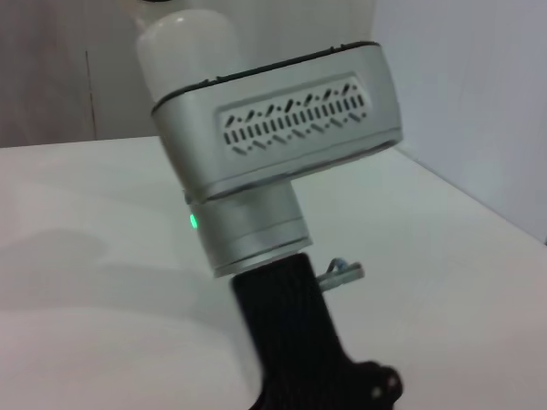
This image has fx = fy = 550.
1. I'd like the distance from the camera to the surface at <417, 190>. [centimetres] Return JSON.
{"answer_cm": 68.0}
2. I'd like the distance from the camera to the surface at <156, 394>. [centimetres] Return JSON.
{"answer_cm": 36.8}
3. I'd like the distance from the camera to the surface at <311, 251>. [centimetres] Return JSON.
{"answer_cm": 53.5}
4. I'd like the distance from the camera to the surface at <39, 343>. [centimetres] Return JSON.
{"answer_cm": 40.2}
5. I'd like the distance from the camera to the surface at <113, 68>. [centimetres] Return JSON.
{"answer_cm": 157.6}
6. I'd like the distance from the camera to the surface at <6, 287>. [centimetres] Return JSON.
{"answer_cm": 45.7}
